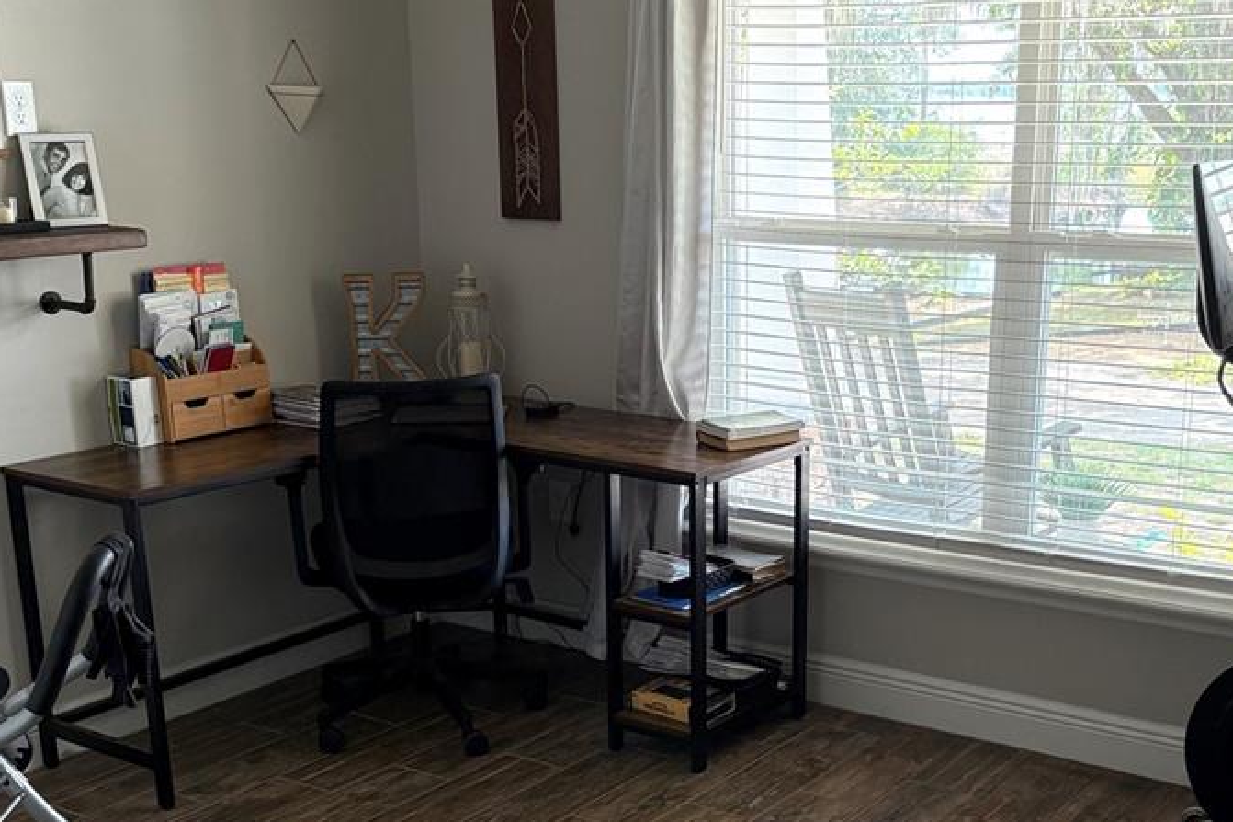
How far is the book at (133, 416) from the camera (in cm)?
415.0
